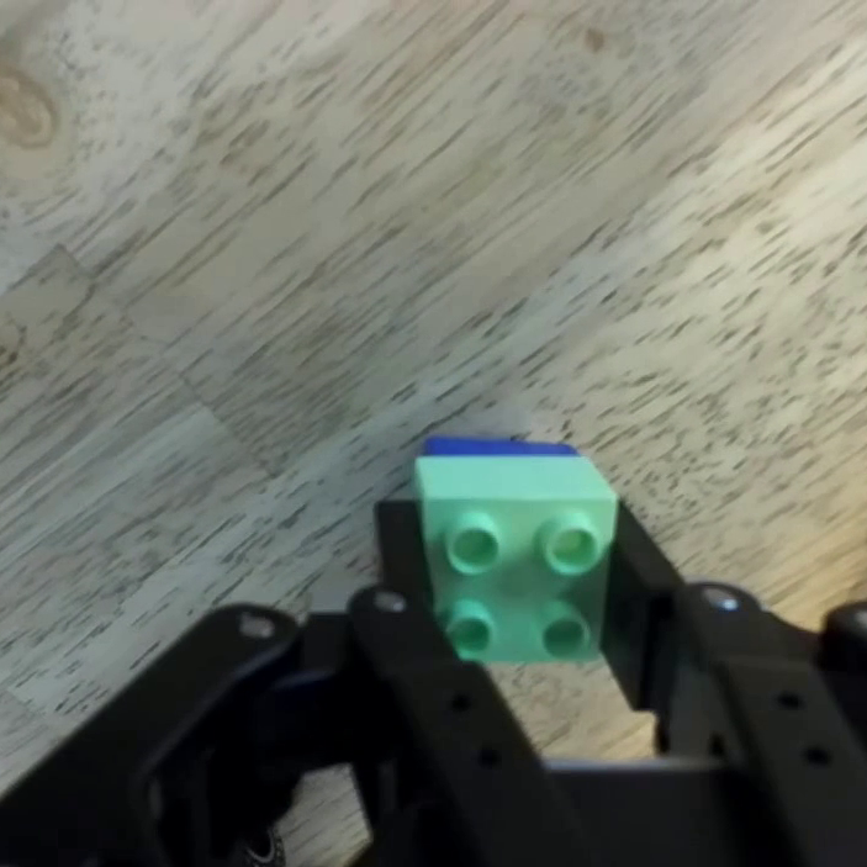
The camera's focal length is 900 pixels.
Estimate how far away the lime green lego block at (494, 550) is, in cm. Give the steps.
True size ~ 3.1 cm
Endpoints: (426, 550), (611, 550)
Size in pixels = 611 - 426 = 185 px
Distance = focal length * true size / size in pixels = 900 * 3.1 / 185 = 15.1 cm
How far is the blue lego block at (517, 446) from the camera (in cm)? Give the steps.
True size ~ 3.0 cm
Endpoints: (423, 446), (572, 446)
Size in pixels = 572 - 423 = 149 px
Distance = focal length * true size / size in pixels = 900 * 3.0 / 149 = 18.1 cm
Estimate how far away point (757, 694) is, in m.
0.098
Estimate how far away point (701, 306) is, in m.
0.178
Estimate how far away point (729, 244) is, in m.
0.174
